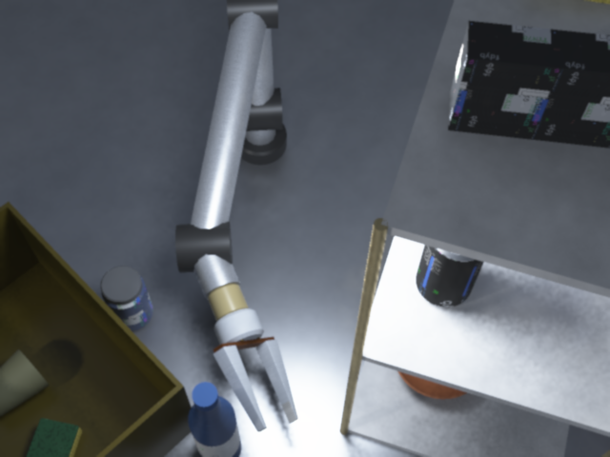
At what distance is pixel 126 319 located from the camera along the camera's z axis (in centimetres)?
119.2

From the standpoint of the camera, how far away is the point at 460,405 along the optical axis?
1.169 m

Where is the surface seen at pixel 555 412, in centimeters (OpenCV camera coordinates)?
(26.8, 19.8, 87.3)

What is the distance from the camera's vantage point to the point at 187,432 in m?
1.147

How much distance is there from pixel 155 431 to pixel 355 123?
656mm

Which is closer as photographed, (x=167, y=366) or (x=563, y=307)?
(x=563, y=307)

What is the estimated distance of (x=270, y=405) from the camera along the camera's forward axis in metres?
1.179

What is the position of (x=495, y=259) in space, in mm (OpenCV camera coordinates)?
(151, 25, 647)

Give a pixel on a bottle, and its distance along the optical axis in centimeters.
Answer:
(213, 423), 99.0 centimeters

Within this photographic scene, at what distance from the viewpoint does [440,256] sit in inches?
33.08

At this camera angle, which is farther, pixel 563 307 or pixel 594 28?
pixel 563 307

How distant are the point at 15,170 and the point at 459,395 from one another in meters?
0.816

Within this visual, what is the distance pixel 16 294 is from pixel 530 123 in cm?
87.9

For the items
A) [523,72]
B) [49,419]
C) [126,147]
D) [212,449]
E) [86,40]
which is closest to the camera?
[523,72]

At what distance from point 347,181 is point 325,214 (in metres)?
0.076

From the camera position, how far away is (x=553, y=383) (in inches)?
35.01

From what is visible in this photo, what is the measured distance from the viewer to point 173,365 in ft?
3.963

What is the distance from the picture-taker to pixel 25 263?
1.262 metres
